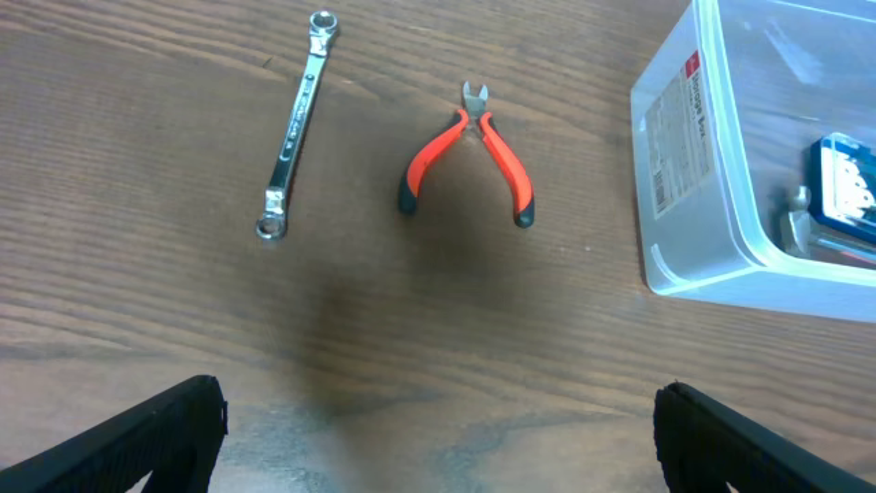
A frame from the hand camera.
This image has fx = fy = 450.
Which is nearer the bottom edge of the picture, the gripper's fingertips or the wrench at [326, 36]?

the gripper's fingertips

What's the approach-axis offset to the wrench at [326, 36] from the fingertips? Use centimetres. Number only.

26.6

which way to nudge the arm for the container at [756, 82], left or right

right

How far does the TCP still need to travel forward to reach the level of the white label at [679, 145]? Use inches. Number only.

6.3

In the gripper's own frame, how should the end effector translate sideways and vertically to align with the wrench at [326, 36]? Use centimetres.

left: 7.8, up: 6.8

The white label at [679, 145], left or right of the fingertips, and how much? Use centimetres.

right: 12.5

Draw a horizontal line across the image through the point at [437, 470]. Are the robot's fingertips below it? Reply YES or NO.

NO

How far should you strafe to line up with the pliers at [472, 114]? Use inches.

right: 0.9

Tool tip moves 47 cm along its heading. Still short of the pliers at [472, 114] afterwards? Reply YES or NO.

NO

